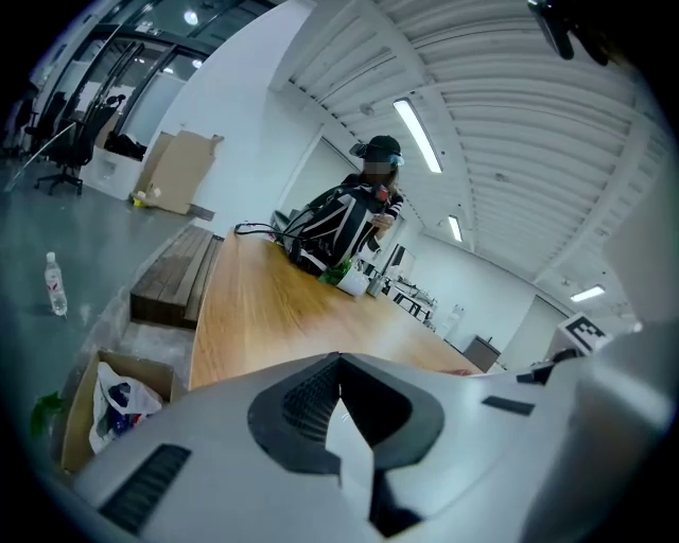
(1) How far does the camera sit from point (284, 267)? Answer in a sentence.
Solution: Seen from the camera, point (284, 267) lies at a depth of 0.52 m.
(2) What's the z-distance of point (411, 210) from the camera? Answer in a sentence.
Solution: In camera coordinates, point (411, 210) has a depth of 4.34 m.
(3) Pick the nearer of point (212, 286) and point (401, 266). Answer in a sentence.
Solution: Of point (212, 286) and point (401, 266), nearest the camera position is point (212, 286).
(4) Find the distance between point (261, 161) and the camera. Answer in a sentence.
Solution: Along the camera's viewing axis, point (261, 161) is 2.24 m out.
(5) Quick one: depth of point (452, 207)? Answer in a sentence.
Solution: From the look of it, point (452, 207) is 3.00 m from the camera.
